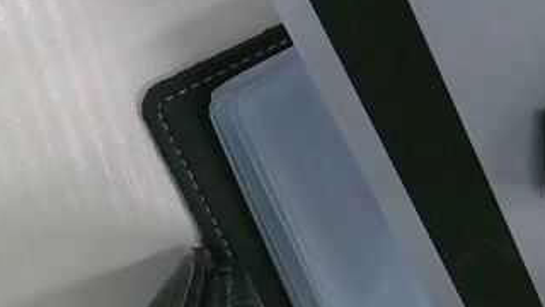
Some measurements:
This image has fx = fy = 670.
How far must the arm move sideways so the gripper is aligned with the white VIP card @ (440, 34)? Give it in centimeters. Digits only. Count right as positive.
3.4
